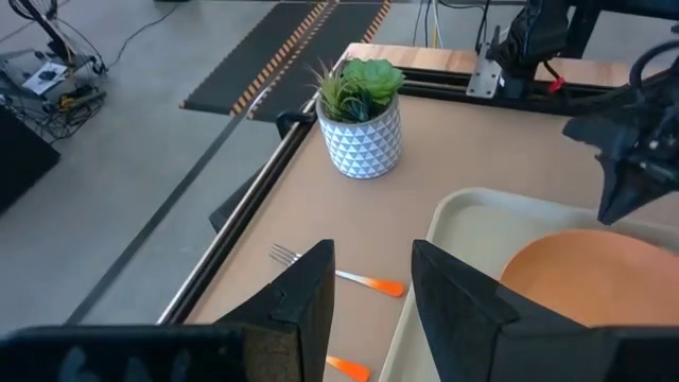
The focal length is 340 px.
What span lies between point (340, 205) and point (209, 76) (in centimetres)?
253.9

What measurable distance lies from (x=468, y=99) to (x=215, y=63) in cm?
263.9

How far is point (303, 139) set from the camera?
758mm

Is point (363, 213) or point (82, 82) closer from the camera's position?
point (363, 213)

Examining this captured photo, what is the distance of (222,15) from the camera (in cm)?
338.0

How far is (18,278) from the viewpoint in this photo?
72.95 inches

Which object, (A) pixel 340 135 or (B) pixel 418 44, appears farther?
(B) pixel 418 44

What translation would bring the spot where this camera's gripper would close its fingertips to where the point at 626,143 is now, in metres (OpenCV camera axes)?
(0.266, -0.068, 0.220)

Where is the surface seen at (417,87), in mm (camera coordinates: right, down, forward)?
(179, -255, 818)

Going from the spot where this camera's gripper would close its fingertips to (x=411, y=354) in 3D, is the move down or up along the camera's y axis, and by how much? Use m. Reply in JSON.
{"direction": "down", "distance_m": 0.181}

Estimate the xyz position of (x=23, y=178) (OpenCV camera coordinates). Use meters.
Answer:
(-2.103, -0.104, 2.243)

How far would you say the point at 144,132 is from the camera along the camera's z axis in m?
2.452

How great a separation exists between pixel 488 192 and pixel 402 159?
0.613ft

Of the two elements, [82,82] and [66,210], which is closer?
[66,210]

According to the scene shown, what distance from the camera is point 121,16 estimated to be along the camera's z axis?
3.774 metres

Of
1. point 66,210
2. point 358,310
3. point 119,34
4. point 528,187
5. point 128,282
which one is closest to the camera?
point 358,310

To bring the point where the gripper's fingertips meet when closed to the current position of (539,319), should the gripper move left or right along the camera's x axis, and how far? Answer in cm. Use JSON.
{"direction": "right", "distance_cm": 2.4}

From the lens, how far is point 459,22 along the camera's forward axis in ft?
8.697

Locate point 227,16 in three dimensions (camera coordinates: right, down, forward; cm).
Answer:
(-112.6, -174.6, 334.2)

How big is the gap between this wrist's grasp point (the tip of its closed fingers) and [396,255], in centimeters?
45.7

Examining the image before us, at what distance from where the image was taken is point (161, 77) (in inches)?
112.69

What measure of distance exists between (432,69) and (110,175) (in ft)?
7.276

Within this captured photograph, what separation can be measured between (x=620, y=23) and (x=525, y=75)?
2.251 meters

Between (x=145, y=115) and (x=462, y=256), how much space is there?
2.734 meters

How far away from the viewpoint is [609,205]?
379 mm

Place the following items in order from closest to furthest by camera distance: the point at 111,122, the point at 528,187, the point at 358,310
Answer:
the point at 358,310 < the point at 528,187 < the point at 111,122

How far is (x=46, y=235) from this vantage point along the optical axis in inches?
79.07
